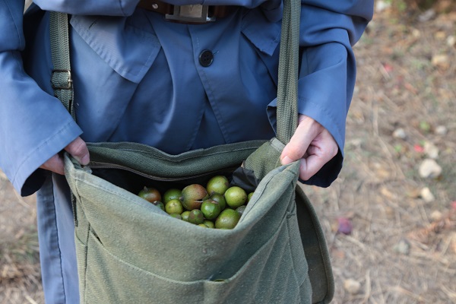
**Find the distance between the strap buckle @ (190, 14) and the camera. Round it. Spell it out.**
four feet

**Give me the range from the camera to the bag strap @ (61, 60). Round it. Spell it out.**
four feet

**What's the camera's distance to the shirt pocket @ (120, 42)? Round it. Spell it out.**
four feet

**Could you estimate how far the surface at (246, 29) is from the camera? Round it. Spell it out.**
four feet

